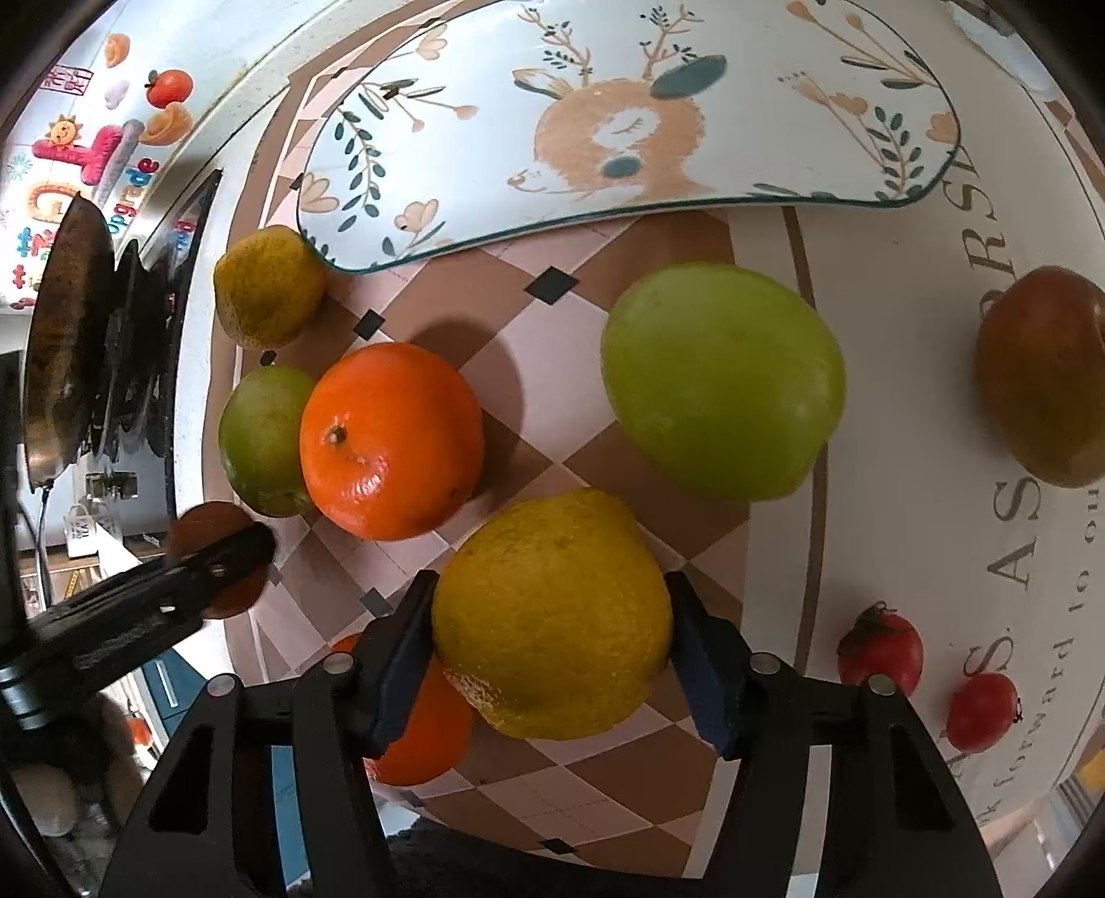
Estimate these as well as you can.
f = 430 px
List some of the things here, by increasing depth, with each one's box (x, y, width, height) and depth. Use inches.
1. green apple: [602, 263, 243, 238]; 2.9 in
2. small yellow fruit: [432, 489, 241, 251]; 3.3 in
3. red cherry tomato: [837, 602, 86, 94]; 3.4 in
4. green apple: [218, 365, 97, 153]; 5.1 in
5. small yellow fruit: [213, 225, 113, 125]; 5.2 in

